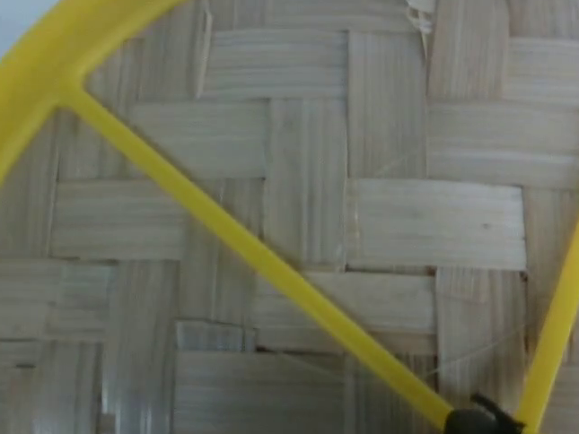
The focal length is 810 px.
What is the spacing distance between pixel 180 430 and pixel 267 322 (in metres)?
0.02

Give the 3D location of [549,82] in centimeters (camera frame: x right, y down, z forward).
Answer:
(4.5, -2.3, 14.8)

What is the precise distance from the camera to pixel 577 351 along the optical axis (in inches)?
5.25

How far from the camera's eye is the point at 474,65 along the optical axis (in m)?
0.15

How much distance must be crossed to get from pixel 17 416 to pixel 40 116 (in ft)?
0.18

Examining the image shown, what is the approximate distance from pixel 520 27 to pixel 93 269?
0.285 ft

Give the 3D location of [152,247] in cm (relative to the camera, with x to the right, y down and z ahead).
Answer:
(-2.3, 0.5, 13.7)

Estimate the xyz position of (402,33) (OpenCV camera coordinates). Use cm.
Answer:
(2.0, -3.3, 14.9)

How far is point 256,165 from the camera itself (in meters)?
0.14

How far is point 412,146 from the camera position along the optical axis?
0.14m

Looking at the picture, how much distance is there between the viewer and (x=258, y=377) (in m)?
0.13

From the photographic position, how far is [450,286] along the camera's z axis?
0.440ft

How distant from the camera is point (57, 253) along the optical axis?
0.14 m

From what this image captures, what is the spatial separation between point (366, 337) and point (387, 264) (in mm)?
13

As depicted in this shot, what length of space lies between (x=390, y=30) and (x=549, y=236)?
0.05 metres

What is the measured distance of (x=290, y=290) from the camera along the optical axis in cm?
13.3

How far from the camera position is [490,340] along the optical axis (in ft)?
0.43

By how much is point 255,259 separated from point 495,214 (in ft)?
0.13
